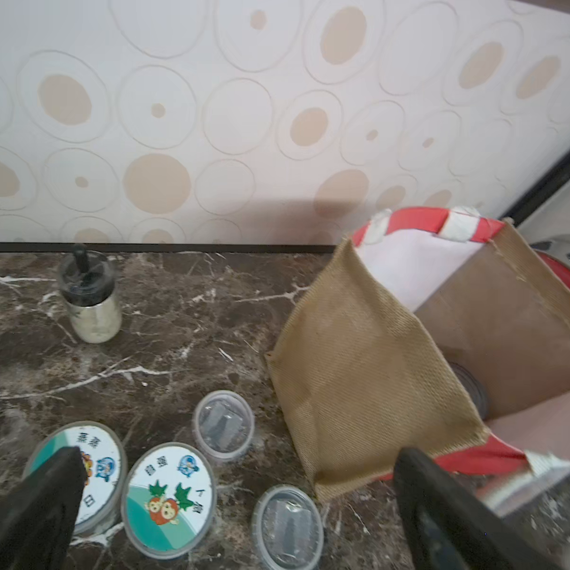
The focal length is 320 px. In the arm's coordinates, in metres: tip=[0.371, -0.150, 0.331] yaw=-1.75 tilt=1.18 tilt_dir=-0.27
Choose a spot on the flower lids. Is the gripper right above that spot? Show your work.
Flower lids: at (169, 498)
Going straight down, the gripper lands at: (182, 533)
Error right in the image: about -0.014 m
Error up in the image: about 0.023 m
Image right, in the arm's axes = (cos(yaw), sin(yaw)) = (cos(-1.75), sin(-1.75)) = (-0.178, -0.984)
Image up, in the arm's axes = (-sin(yaw), cos(yaw)) = (0.984, -0.178)
Move = error right * image right + error up * image up = -0.014 * (-0.178, -0.984) + 0.023 * (0.984, -0.178) = (0.025, 0.010) m
Goal = tip + move = (0.371, -0.150) + (0.025, 0.010) = (0.396, -0.140) m
Length of the move = sqrt(0.025^2 + 0.010^2) = 0.027 m
Lined up (within 0.02 m)? 0.027 >= 0.02, so no
